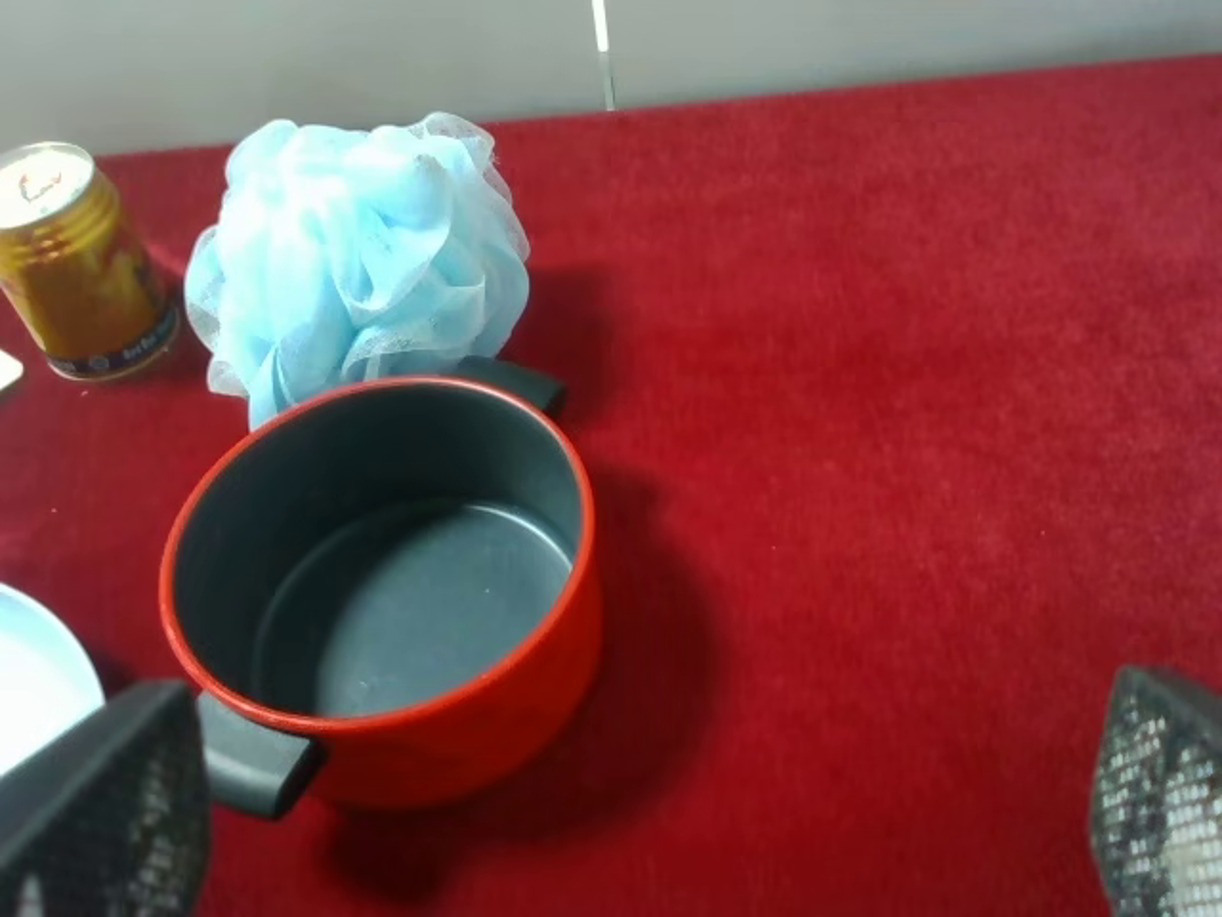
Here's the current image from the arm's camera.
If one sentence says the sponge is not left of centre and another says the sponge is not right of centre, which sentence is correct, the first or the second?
the second
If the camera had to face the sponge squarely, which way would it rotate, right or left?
left
